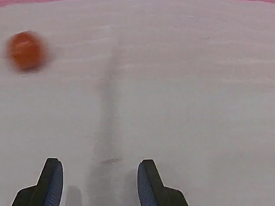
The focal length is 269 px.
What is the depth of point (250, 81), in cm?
17.8
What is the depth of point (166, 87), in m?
0.18
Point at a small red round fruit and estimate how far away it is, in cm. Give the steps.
Location: (26, 51)
Edge pixels: (22, 32), (30, 71)
Apparent size = √((30 − 22)² + (71 − 32)²) = 40 px
Real size ≈ 3.2 cm
Depth = focal length × real size / apparent size = 269 × 3.2 / 40 = 21.5 cm
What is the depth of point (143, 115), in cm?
17.2
